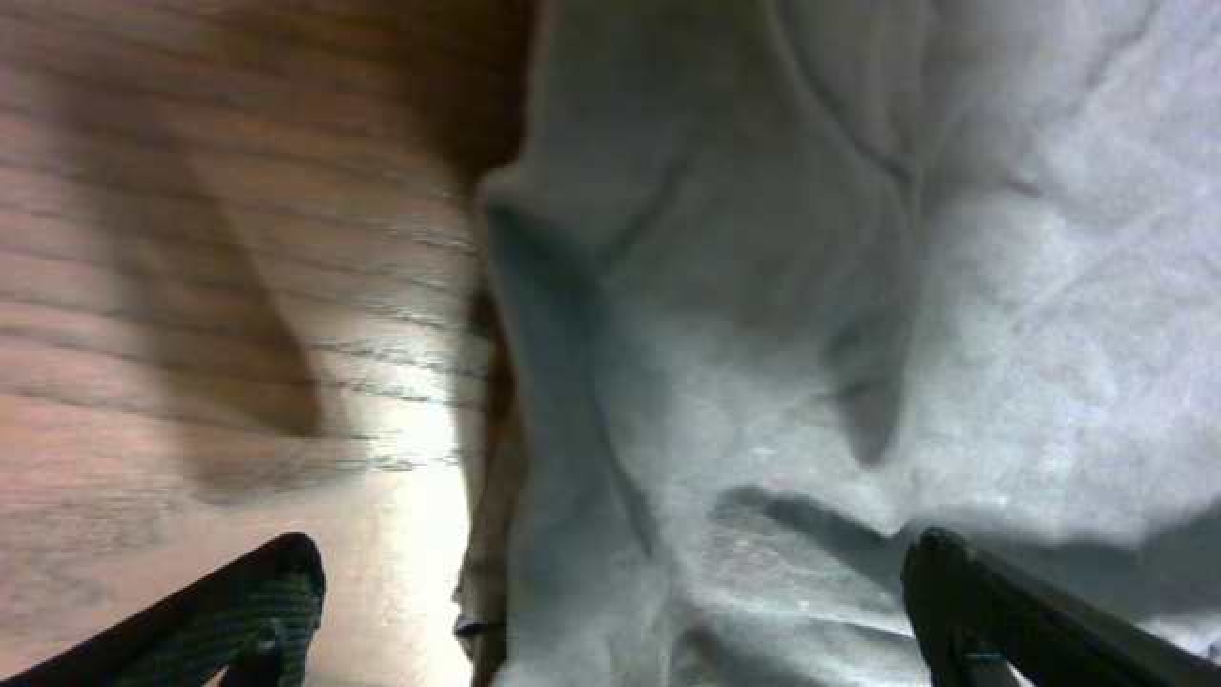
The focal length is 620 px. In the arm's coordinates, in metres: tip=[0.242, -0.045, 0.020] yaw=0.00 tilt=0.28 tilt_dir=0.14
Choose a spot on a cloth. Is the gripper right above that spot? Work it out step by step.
Cloth: pixel (935, 331)
Where the gripper would land: (572, 463)
Gap right in the picture: about 0.073 m
Gap up in the picture: about 0.023 m
Picture right, in the arm's axes = (cos(yaw), sin(yaw)) = (cos(0.00), sin(0.00)) = (1.000, 0.000)
Picture up, in the arm's axes = (-sin(yaw), cos(yaw)) = (0.000, 1.000)
Move = gap right * picture right + gap up * picture up = 0.073 * (1.000, 0.000) + 0.023 * (0.000, 1.000) = (0.073, 0.023) m
Goal = tip + move = (0.242, -0.045) + (0.073, 0.023) = (0.315, -0.022) m
Distance to move = sqrt(0.073^2 + 0.023^2) = 0.077 m
Lined up (within 0.02 m)? 0.077 >= 0.02, so no
